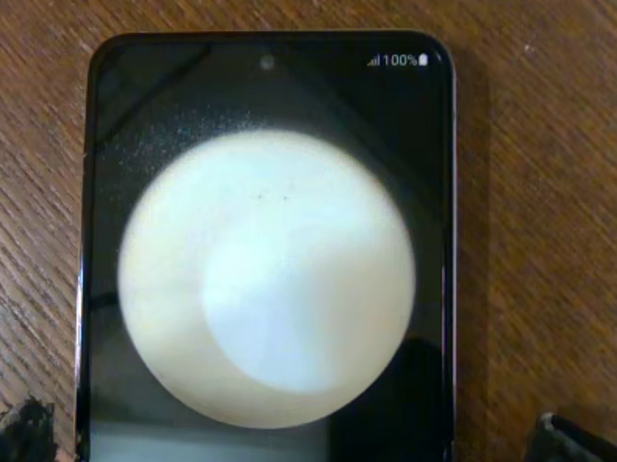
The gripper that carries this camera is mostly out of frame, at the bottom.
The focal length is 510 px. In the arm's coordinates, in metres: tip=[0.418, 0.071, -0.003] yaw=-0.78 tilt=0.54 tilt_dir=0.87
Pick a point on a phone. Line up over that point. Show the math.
Phone: pixel (264, 330)
Spot straight below the gripper: (294, 439)
Gap right in the picture ≈ -0.006 m
Gap up in the picture ≈ 0.020 m
Picture right, in the arm's axes = (cos(yaw), sin(yaw)) = (cos(-0.78), sin(-0.78)) = (0.711, -0.703)
Picture up, in the arm's axes = (-sin(yaw), cos(yaw)) = (0.703, 0.711)
Move = gap right · picture right + gap up · picture up = -0.006 · (0.711, -0.703) + 0.020 · (0.703, 0.711) = (0.010, 0.018) m
Goal = tip + move = (0.418, 0.071) + (0.010, 0.018) = (0.428, 0.089) m
Distance to move = √(0.010² + 0.018²) = 0.021 m
Lined up to begin with (within 0.02 m)? 0.021 ≥ 0.02, so no
